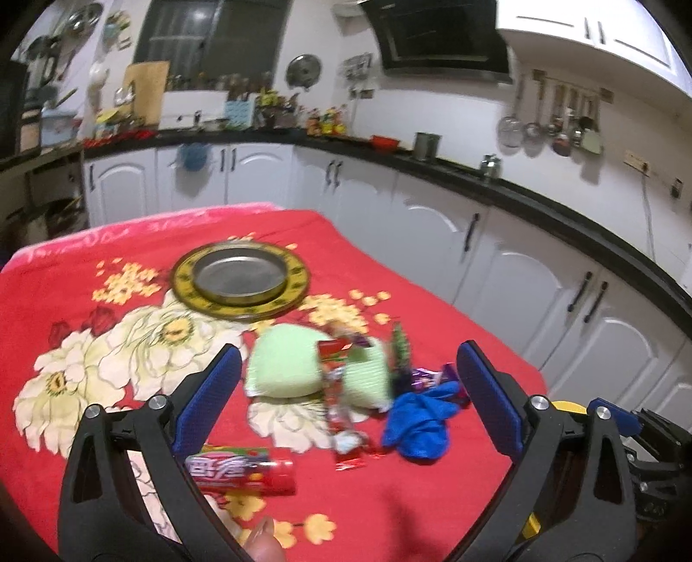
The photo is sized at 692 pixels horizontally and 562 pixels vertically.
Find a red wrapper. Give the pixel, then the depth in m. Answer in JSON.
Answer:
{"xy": [341, 415], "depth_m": 0.188}

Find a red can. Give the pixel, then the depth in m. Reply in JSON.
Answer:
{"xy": [246, 468], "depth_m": 0.130}

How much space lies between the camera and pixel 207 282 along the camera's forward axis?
327mm

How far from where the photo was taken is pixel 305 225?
53.2 centimetres

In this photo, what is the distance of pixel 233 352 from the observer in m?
0.100

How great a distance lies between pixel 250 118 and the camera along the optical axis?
64.84 inches

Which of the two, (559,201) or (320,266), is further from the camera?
(559,201)

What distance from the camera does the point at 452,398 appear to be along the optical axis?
0.731 feet

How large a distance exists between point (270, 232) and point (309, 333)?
0.944ft

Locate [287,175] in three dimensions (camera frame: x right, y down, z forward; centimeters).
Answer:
(-35.8, -61.5, 153.0)

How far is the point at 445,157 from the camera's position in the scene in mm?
1317

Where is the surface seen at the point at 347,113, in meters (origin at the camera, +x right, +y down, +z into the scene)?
(0.017, -1.214, 1.735)

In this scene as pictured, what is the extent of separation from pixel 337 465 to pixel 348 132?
6.758 feet

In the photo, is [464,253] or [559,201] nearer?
[464,253]

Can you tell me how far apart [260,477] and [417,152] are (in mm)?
1352

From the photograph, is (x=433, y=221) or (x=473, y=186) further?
(x=433, y=221)

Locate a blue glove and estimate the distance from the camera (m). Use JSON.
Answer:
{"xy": [419, 427], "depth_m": 0.182}

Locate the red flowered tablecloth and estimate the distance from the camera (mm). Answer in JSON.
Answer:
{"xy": [389, 501], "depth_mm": 143}

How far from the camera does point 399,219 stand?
0.996m

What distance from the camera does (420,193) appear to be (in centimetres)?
89.9

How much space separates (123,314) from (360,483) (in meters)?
0.300
